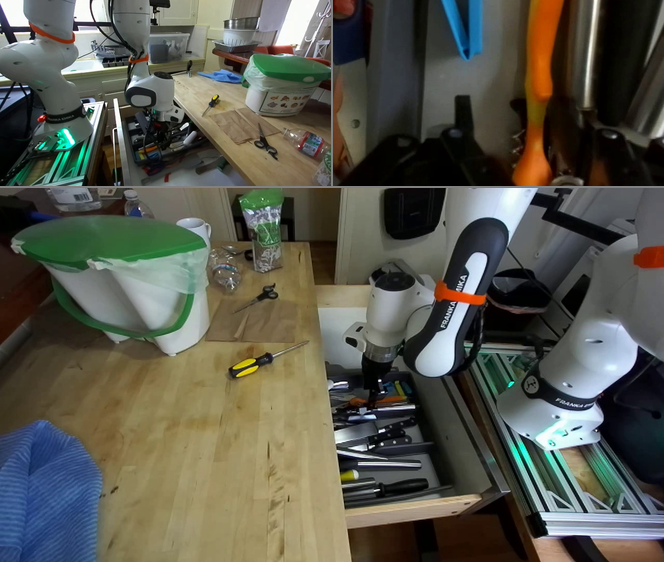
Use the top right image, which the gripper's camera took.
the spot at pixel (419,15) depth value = 0.17 m
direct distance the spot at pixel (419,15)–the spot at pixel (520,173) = 0.10 m
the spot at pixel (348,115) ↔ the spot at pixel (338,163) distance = 0.03 m
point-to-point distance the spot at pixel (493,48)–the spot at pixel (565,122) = 0.05 m
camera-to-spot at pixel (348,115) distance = 0.18 m
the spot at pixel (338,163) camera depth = 0.19 m
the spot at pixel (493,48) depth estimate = 0.18 m
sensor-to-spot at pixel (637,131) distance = 0.16 m
